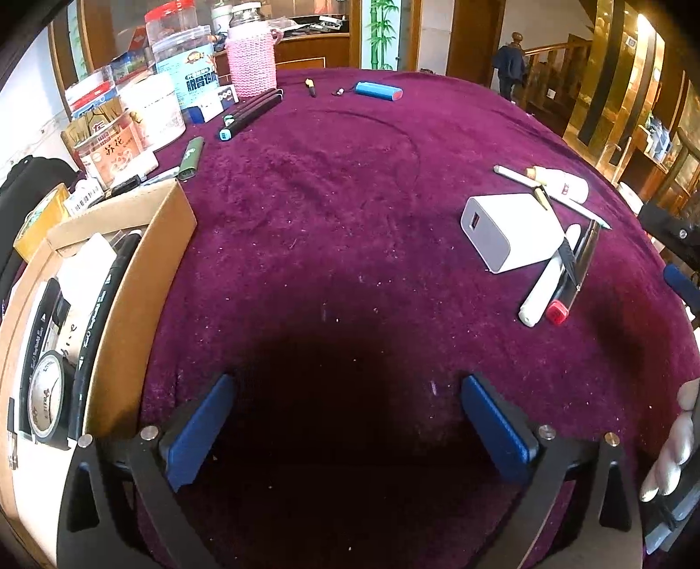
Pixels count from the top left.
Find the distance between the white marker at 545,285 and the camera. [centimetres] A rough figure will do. 13 centimetres.
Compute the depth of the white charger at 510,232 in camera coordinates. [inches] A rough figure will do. 5 inches.
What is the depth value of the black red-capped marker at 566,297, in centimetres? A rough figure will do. 12 centimetres.
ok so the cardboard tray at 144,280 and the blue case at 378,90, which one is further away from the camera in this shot The blue case.
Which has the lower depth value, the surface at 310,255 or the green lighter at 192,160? The surface at 310,255.
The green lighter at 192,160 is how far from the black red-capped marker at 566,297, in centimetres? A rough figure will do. 33 centimetres.
